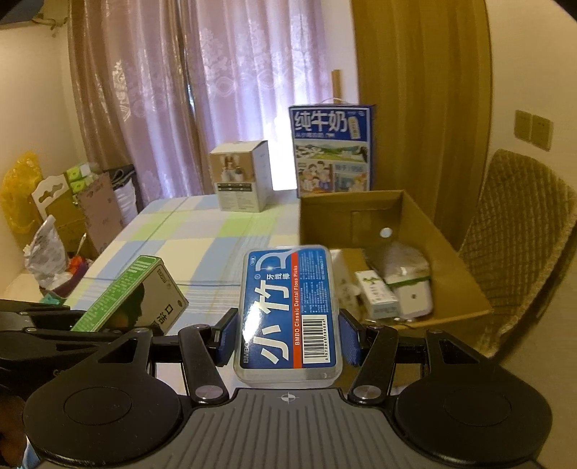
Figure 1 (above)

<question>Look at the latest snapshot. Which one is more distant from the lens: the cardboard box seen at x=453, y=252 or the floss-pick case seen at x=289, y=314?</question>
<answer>the cardboard box</answer>
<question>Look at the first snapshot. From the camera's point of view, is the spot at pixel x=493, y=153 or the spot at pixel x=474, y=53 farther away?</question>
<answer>the spot at pixel x=493, y=153</answer>
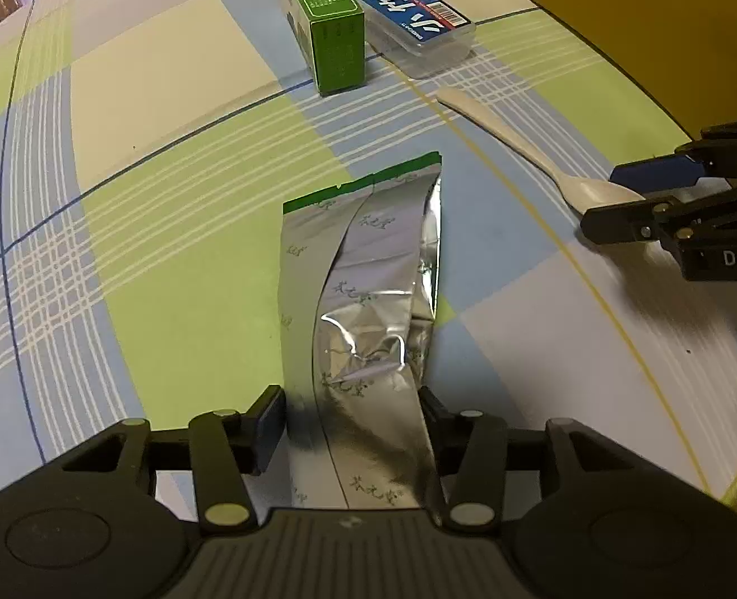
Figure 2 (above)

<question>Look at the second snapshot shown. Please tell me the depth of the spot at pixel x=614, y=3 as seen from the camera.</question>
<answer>21.3 centimetres</answer>
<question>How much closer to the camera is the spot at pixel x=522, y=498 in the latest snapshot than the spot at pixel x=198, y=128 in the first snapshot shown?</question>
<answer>134.6 centimetres</answer>
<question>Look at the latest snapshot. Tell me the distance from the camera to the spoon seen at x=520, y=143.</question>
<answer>22.2 centimetres</answer>
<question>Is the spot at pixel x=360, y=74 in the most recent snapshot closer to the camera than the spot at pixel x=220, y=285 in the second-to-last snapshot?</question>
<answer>yes</answer>
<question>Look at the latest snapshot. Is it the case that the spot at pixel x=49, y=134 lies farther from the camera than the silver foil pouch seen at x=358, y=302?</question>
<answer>yes</answer>
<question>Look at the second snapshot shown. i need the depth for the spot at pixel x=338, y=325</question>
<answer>11.8 centimetres</answer>
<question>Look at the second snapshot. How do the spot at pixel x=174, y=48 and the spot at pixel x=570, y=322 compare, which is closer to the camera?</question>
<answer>the spot at pixel x=570, y=322</answer>
